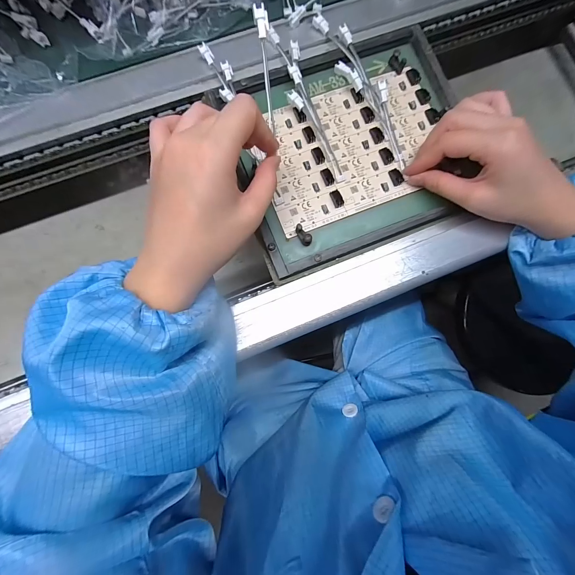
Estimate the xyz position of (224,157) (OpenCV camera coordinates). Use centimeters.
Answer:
(-3.7, -7.7, 16.3)

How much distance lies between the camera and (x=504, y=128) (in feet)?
0.683

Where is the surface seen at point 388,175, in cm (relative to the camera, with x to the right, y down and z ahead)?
(10.1, -11.2, 27.6)

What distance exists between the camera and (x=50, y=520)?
0.577 feet

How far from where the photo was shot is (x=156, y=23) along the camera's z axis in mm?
270

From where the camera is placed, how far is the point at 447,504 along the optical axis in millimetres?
210

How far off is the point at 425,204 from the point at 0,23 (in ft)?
1.466

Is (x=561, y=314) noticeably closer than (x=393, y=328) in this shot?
Yes

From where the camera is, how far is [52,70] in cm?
26.3

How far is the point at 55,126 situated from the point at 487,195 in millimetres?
399

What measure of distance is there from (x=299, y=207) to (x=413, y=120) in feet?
0.501

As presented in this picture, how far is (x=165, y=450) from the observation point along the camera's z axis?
0.199m

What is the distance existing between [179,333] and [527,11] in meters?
0.536

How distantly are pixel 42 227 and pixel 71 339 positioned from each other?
0.326 m

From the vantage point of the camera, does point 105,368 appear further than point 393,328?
No

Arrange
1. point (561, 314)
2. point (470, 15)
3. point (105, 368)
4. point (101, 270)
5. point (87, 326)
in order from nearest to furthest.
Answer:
point (87, 326)
point (105, 368)
point (101, 270)
point (561, 314)
point (470, 15)

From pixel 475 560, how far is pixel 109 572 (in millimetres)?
235

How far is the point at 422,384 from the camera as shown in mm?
402

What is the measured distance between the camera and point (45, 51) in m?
0.271

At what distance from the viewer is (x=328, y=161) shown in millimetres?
274

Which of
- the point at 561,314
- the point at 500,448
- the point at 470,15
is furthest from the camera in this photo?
the point at 470,15

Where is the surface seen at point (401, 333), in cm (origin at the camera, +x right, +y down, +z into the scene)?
(18.6, 7.4, 45.0)

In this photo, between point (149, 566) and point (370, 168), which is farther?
point (370, 168)
